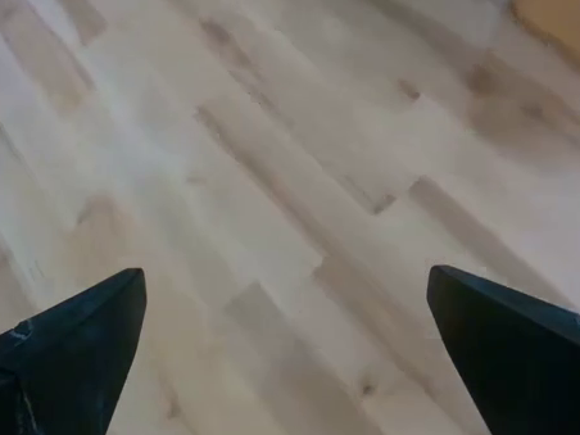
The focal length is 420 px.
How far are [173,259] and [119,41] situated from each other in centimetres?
20.5

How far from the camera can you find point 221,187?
0.299 meters

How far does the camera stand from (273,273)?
27.7 cm

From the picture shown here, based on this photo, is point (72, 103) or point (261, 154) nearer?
point (261, 154)

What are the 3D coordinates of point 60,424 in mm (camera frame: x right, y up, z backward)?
(-38, -34, -66)

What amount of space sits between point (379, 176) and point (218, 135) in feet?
0.398

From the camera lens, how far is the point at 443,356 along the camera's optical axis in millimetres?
251

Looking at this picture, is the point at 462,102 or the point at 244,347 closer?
the point at 244,347

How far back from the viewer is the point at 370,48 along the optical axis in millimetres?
322

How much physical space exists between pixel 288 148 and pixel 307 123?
0.077 feet

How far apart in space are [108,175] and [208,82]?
107 mm

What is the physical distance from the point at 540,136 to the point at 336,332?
0.185 metres

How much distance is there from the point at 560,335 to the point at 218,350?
0.224 meters

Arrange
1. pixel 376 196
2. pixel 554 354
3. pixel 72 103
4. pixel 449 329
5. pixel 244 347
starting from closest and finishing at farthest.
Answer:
pixel 554 354, pixel 449 329, pixel 244 347, pixel 376 196, pixel 72 103

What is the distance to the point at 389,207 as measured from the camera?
282 mm

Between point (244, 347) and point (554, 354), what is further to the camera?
point (244, 347)

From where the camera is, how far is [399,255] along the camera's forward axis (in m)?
0.271

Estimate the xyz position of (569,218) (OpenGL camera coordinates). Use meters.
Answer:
(0.170, -0.001, -0.267)

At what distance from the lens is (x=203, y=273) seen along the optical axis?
28.2 centimetres

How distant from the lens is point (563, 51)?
30.2 cm

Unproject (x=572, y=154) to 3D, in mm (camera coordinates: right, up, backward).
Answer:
(180, 40, -279)

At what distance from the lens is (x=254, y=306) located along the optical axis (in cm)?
27.1

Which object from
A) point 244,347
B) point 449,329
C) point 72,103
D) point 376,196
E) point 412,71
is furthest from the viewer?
point 72,103
